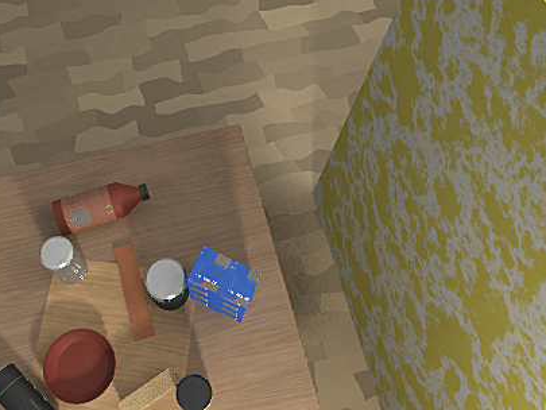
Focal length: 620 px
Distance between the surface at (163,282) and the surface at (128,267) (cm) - 14.4 cm
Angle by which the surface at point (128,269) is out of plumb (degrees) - 90 degrees
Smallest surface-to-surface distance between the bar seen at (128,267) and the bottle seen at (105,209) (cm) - 4.8 cm
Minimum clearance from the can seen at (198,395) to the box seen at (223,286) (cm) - 11.0 cm
